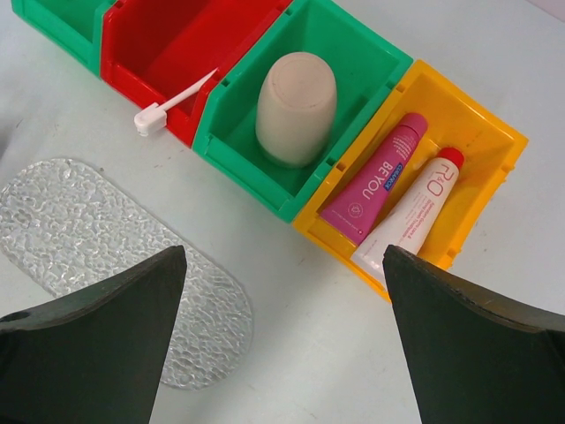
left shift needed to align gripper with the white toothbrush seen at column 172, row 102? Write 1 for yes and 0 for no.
1
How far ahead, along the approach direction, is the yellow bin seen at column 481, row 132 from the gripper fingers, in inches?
6.7
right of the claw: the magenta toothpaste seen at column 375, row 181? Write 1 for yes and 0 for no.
1
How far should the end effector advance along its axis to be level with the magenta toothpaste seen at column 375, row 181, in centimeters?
14.0
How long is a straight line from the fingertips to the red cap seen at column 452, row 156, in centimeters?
26.1
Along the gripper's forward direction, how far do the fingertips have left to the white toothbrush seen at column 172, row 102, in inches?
7.9
